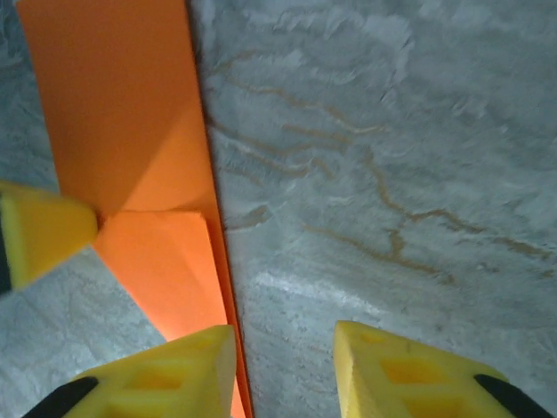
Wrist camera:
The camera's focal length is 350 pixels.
The depth of pixel (x=364, y=91) is 3.8 inches.
The depth of pixel (x=46, y=172) is 6.9 inches.
The depth of pixel (x=18, y=336) is 8.8 inches.
The depth of pixel (x=486, y=346) is 3.8 inches.
The depth of pixel (x=300, y=300) is 4.7 inches.
